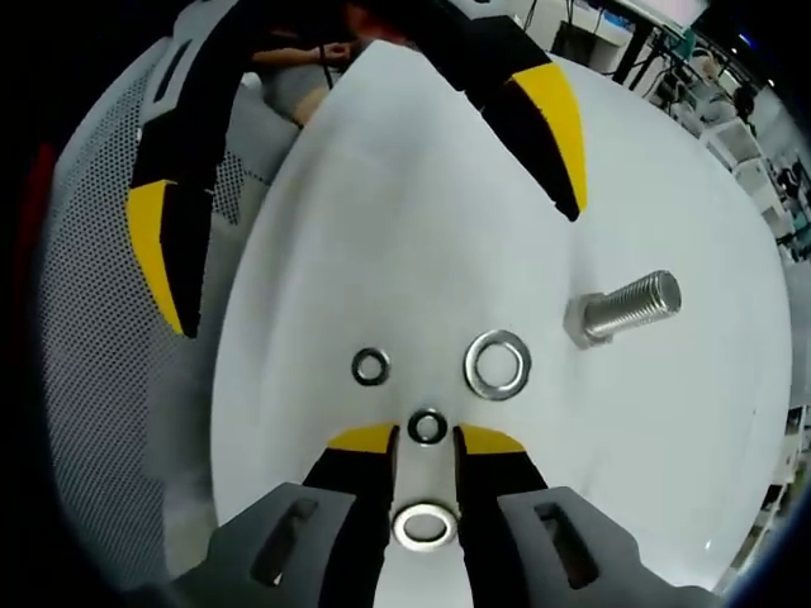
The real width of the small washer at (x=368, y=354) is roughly 2 cm.
